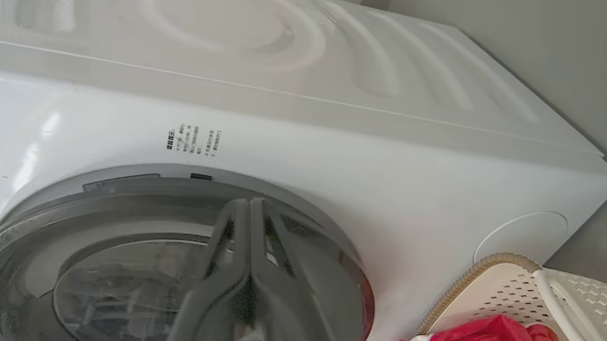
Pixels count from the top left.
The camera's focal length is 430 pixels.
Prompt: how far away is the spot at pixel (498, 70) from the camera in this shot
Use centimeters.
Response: 65.5cm

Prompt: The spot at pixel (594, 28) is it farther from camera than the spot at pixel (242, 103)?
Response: Yes

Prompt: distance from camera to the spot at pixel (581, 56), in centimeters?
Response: 57.3cm

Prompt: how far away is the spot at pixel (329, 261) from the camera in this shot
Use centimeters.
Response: 45.6cm

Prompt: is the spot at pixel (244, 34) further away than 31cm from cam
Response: Yes

